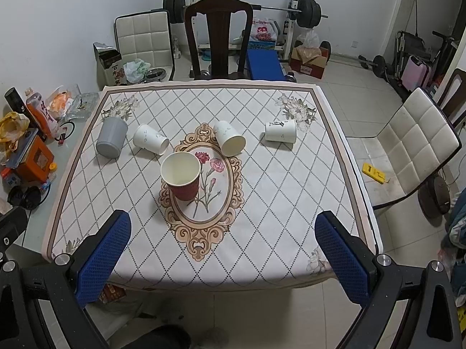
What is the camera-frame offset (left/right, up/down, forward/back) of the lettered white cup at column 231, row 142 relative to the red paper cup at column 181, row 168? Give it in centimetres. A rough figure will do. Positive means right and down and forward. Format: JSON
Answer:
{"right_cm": 11, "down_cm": -6, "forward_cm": 11}
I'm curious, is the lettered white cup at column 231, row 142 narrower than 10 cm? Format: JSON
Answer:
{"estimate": true}
